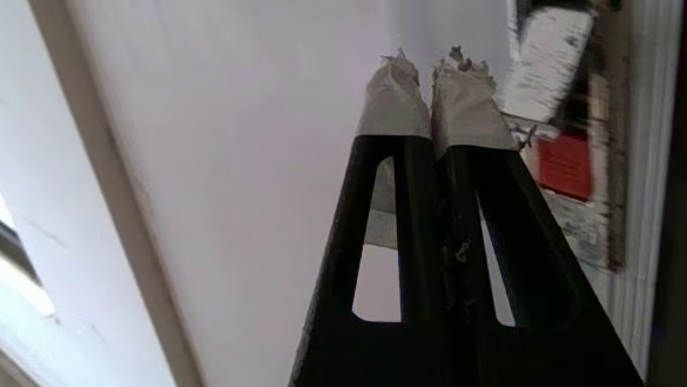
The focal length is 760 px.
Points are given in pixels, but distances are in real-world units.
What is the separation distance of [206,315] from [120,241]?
14.3 centimetres

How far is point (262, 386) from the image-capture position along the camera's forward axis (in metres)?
0.992

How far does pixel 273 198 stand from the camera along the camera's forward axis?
0.714 meters

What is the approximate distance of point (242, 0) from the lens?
0.577m

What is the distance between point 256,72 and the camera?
0.618 m

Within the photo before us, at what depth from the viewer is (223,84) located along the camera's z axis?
66.4cm

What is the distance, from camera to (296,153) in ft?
2.104

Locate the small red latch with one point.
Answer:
(561,164)

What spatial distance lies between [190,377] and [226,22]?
0.678 metres

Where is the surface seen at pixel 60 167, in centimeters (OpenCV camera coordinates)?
(-36.4, -3.5, 98.8)

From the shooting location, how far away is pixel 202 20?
633mm

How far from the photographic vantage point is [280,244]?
0.749 metres

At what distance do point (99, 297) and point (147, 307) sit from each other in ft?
0.555

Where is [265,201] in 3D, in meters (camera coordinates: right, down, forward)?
(-0.073, 0.006, 0.728)

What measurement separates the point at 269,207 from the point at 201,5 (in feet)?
0.668
